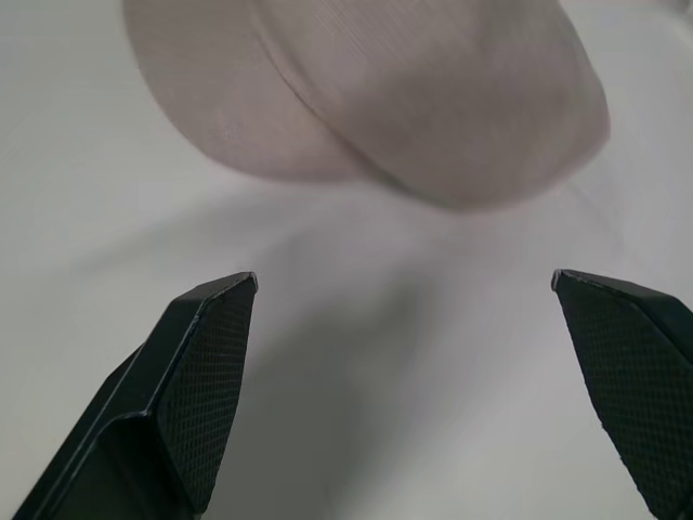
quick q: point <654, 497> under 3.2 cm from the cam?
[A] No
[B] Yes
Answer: [A]
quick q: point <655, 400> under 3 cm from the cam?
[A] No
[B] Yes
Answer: [A]
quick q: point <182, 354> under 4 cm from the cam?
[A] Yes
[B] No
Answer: [B]
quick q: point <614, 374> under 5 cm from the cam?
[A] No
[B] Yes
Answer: [A]
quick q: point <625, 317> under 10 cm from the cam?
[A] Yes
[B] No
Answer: [A]
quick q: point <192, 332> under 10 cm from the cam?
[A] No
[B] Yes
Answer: [B]
